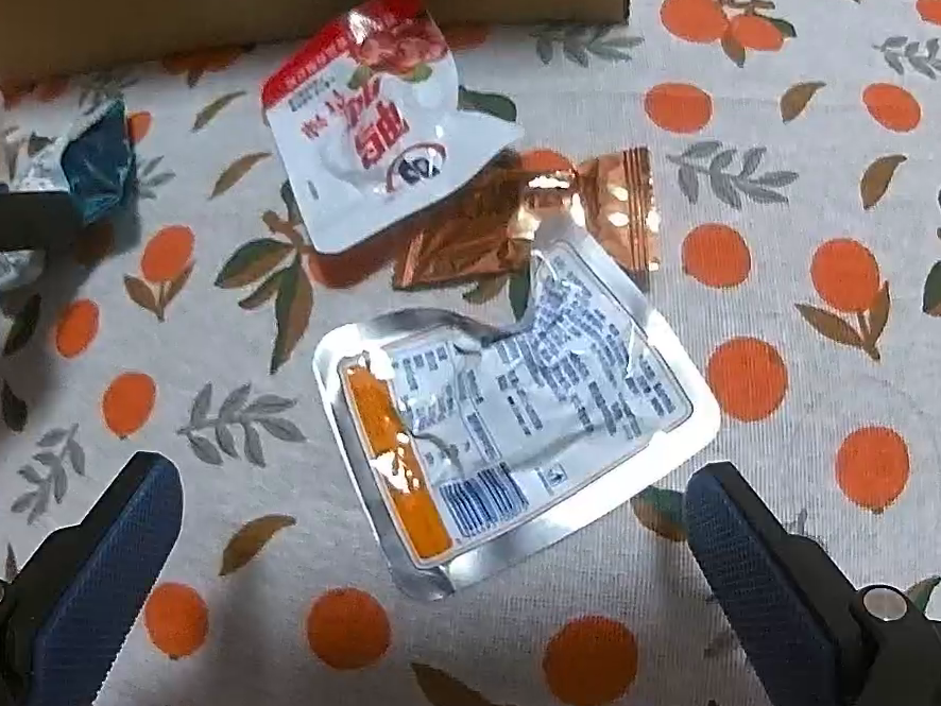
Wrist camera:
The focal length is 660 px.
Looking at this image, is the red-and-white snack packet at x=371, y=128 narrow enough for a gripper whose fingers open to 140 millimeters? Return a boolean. True
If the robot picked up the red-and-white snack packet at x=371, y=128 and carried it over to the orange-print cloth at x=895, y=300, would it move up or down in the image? Down
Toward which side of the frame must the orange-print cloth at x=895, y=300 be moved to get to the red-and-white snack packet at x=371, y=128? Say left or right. Left
